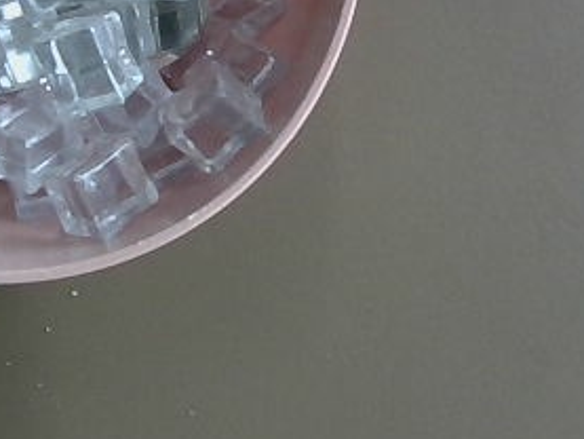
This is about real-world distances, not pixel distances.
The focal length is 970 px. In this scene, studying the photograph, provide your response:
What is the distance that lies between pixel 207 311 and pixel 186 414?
0.039 meters

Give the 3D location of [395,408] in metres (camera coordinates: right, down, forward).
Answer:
(0.038, 0.070, 0.376)

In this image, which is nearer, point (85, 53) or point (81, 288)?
point (85, 53)

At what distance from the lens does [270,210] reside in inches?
14.34

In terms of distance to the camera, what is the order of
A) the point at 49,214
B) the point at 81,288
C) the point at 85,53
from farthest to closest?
the point at 81,288
the point at 49,214
the point at 85,53

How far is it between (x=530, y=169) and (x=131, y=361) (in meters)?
0.166

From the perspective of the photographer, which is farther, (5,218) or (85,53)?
(5,218)

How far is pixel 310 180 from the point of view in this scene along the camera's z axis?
365 millimetres

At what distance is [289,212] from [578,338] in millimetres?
120

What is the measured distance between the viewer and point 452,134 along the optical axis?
368mm

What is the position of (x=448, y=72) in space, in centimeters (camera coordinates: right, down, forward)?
(5.9, -5.5, 36.6)

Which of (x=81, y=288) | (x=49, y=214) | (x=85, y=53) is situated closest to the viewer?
(x=85, y=53)

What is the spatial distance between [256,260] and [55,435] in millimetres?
98

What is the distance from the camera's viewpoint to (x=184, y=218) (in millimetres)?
265

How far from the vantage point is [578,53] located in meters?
0.370

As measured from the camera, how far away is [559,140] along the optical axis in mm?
373

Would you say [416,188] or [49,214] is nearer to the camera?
[49,214]

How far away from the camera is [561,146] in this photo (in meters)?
0.373

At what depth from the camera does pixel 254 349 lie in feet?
1.209

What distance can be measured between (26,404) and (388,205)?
153 mm

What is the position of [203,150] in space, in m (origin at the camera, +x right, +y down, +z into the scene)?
(-0.026, -0.020, 0.287)

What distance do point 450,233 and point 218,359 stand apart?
0.099m

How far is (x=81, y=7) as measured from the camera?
0.871 feet
